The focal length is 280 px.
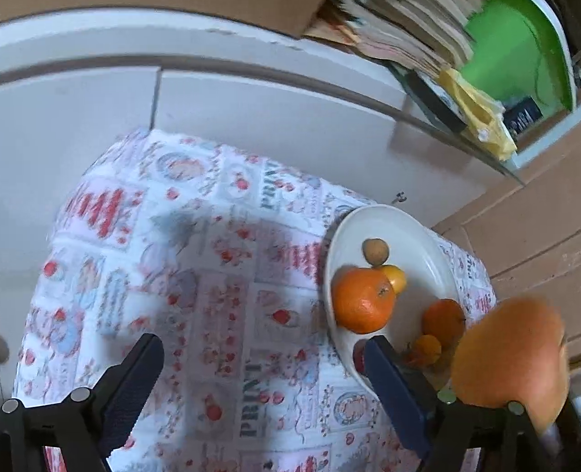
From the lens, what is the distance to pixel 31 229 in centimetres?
24.0

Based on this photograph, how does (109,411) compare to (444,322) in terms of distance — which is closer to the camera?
(109,411)

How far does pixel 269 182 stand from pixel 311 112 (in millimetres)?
93

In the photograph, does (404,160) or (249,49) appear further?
(404,160)

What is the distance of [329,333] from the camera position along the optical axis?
0.678 feet

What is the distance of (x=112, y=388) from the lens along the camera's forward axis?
0.061 metres

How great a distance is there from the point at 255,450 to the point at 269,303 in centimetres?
10.6

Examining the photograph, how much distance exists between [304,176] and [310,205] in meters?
0.031

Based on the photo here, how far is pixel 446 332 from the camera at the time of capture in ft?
0.753

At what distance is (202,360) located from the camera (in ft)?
0.511

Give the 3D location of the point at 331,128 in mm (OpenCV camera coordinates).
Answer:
(48, -122, 297)

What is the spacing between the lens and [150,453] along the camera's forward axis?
0.363 feet

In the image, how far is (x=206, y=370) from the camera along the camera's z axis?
6.05 inches

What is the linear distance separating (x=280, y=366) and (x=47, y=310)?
160 mm

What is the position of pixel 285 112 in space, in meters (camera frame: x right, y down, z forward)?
(-0.003, -0.122, 0.256)

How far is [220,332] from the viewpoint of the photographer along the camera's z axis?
0.557ft

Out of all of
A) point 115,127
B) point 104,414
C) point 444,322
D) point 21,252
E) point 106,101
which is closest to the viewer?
point 104,414

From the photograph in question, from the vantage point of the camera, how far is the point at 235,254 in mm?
201

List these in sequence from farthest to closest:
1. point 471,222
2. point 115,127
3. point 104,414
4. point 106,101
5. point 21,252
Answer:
point 471,222
point 21,252
point 115,127
point 106,101
point 104,414

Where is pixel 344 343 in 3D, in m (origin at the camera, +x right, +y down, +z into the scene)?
(0.042, 0.081, 0.200)

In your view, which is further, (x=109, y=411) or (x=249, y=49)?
(x=249, y=49)

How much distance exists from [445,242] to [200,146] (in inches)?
13.18

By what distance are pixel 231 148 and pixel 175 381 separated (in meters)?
0.197
